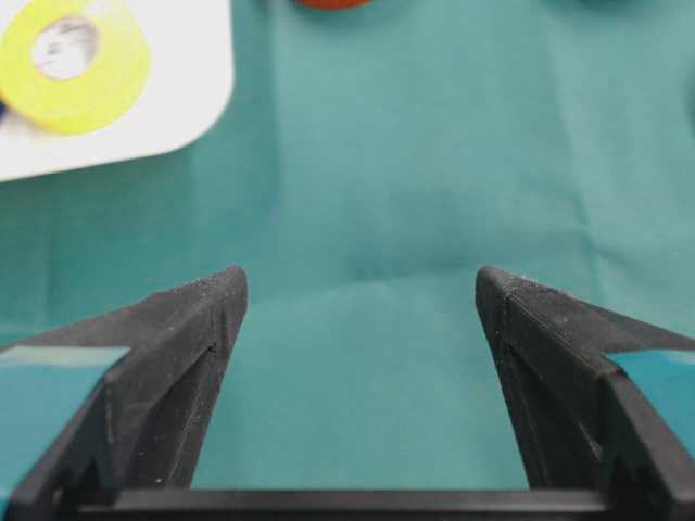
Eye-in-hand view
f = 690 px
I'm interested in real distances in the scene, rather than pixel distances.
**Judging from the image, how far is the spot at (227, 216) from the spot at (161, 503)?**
Best guess: 25.5cm.

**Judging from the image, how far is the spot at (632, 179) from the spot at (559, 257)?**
Best guess: 4.8cm.

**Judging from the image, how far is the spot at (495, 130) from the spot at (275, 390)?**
Best guess: 15.2cm.

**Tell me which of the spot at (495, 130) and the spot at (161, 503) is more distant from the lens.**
The spot at (495, 130) sits farther back.

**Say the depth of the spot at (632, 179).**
Close to 30.6cm.

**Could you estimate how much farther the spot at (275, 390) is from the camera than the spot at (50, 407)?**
By about 21.8cm.

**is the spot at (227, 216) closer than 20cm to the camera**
nope

